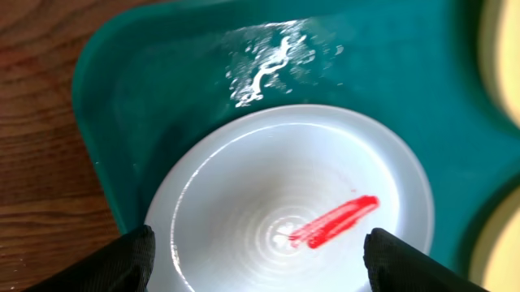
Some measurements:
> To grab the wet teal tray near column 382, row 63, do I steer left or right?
right
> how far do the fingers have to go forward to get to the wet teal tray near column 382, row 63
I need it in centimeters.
10.1 cm
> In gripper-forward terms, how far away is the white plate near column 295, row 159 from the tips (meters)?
0.076 m
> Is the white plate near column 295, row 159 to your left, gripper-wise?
nope
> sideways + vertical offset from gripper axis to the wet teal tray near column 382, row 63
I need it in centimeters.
right 7.7 cm, then up 4.7 cm
